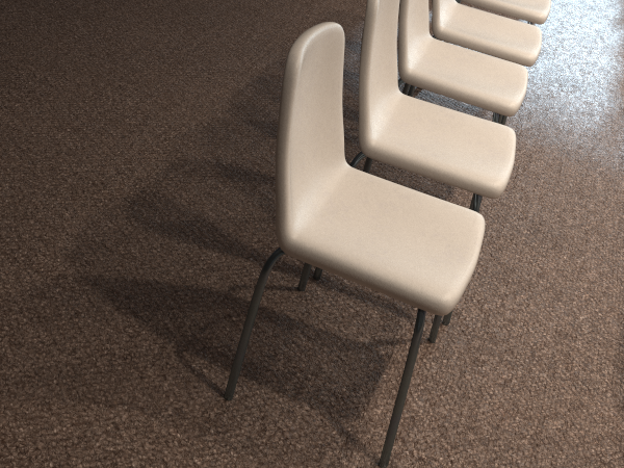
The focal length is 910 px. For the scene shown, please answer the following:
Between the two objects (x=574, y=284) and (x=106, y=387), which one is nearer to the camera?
(x=106, y=387)

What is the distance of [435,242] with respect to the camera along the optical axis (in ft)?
7.62

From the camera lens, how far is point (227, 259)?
9.44ft

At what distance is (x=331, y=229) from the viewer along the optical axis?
89.4 inches

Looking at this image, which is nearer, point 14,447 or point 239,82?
point 14,447

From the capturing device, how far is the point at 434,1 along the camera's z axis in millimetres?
3579

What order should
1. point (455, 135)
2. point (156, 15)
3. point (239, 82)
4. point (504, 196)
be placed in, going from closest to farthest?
point (455, 135) → point (504, 196) → point (239, 82) → point (156, 15)

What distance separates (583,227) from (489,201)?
14.5 inches

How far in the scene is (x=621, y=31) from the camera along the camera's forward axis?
18.8ft

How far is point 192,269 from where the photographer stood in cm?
280

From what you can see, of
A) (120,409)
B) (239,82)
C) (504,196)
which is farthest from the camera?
(239,82)

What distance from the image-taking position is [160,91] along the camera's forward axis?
3719 mm

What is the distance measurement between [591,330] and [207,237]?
1239mm

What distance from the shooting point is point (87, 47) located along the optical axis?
3924mm

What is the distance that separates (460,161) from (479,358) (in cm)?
56

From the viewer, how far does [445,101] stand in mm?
4208

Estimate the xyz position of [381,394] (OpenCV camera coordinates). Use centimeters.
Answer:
(18, 41, 253)

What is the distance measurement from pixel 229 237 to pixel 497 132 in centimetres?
92

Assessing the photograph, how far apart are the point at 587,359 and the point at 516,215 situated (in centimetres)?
76

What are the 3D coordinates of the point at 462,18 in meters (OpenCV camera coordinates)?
(0.65, -0.93, 3.86)

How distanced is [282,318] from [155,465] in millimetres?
620

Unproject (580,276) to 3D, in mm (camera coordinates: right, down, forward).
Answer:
(925, 144, 3194)

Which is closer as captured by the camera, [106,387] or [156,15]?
[106,387]
